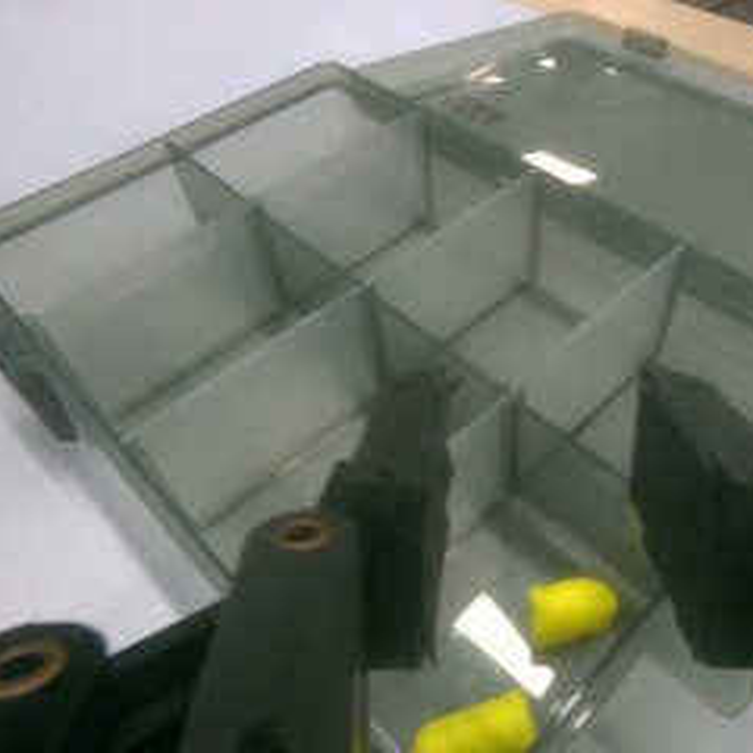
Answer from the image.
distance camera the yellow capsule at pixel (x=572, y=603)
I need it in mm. Approximately 146mm.
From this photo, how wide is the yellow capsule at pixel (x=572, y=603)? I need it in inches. 0.4in or so.
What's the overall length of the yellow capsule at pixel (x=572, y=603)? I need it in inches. It measures roughly 0.8in.
